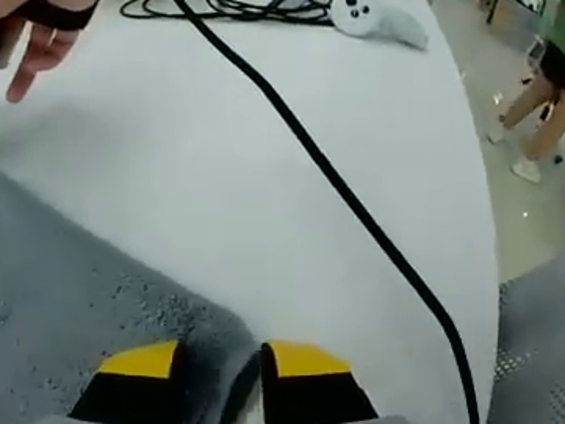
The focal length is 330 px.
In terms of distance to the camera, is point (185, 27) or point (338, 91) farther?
point (185, 27)

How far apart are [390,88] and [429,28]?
320 mm

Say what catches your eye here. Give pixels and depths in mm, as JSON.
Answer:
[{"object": "round white bench", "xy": [216, 157], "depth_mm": 196}]

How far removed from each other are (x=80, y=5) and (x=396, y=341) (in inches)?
9.87

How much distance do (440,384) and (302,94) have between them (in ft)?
0.739

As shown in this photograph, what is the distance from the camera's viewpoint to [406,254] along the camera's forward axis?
0.172 metres

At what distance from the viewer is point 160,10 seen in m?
0.373

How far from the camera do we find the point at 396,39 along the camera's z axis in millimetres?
393

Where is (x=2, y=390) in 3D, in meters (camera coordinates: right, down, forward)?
(-0.116, 0.081, 0.088)

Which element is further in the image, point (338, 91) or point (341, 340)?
point (338, 91)

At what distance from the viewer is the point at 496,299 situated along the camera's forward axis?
0.159 meters

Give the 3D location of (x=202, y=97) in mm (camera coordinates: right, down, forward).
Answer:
(-60, -87, 237)

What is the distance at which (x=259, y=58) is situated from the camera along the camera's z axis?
29.2 centimetres

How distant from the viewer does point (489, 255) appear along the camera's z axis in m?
0.179

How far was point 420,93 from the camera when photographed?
11.72 inches

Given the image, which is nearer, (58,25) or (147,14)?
(58,25)

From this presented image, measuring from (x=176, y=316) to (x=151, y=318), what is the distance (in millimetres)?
11

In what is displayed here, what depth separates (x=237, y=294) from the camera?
5.67 inches
